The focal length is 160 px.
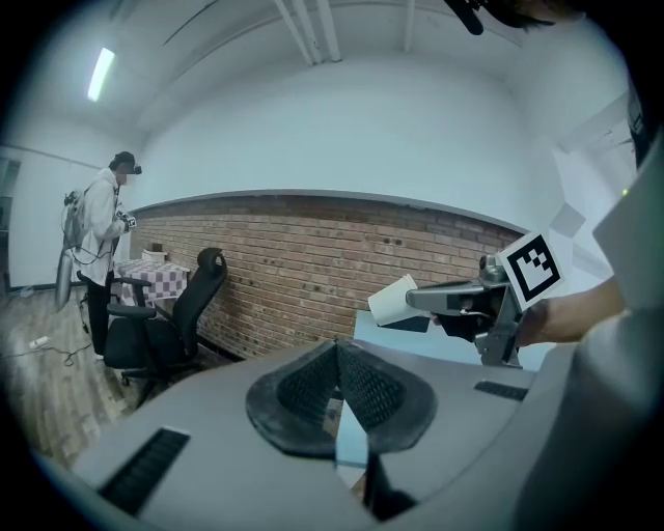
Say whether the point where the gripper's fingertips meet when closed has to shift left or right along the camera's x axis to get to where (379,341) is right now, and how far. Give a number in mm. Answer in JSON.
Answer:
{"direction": "right", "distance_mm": 174}

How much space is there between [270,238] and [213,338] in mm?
1160

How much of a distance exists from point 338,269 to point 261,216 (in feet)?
2.222

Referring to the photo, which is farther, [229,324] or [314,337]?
[229,324]

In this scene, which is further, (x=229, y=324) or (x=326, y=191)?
(x=229, y=324)

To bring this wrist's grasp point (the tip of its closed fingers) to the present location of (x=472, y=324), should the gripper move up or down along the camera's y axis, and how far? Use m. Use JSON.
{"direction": "down", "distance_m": 0.028}

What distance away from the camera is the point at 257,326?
1.089 meters

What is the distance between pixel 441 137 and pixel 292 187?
3.194ft

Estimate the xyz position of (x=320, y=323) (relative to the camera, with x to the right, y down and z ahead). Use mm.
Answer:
(-93, 390, 996)

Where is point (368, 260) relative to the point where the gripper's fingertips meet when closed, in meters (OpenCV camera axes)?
(0.202, -0.074, 0.823)

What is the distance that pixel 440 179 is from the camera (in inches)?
27.86

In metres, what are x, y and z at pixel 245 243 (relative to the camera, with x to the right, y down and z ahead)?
(-0.671, -0.159, 1.089)

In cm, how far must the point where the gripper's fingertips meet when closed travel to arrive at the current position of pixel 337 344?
1.3

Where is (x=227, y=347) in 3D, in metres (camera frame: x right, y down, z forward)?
(-0.970, 0.766, 1.169)

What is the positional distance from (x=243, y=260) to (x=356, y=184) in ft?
3.147

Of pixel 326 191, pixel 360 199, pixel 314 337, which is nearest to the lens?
pixel 326 191

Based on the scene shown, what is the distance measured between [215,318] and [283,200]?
3.937ft

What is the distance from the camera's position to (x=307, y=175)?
84.6cm

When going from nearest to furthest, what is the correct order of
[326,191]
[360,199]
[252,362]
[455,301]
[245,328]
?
[252,362], [455,301], [326,191], [360,199], [245,328]

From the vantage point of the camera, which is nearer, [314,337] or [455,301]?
[455,301]

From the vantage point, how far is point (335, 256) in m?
0.968

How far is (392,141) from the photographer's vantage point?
0.746 meters

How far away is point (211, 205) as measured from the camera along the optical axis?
3.798 feet

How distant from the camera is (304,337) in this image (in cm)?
102.0

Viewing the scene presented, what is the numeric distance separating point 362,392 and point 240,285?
128.0cm

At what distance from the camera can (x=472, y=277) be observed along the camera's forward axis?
2.660ft

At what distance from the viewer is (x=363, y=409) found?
0.224 ft
